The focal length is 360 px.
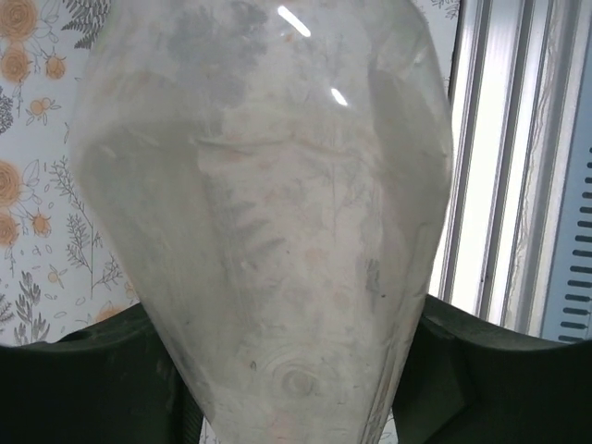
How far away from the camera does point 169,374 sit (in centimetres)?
8.1

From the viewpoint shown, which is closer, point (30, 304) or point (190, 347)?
point (190, 347)

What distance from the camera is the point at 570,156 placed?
0.268m

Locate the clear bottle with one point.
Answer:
[268,231]

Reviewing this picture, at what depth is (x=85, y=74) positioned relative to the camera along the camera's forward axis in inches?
12.22

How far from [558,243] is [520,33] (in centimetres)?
16.0

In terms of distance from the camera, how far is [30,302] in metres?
0.331

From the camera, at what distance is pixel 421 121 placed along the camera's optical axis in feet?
0.901

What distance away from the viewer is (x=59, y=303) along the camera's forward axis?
0.327m

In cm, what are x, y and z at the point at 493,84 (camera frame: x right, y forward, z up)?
(15.2, 27.2, 10.5)

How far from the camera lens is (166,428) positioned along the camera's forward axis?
0.261 ft

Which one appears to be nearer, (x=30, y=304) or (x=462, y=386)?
(x=462, y=386)

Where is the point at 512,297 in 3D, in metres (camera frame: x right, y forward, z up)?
(0.172, 0.280, -0.058)

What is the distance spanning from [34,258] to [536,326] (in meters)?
0.430

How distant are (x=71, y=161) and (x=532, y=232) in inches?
15.20

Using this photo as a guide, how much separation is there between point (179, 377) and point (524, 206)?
282 millimetres

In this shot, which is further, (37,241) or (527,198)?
(37,241)

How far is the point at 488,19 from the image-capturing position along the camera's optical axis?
0.270 metres
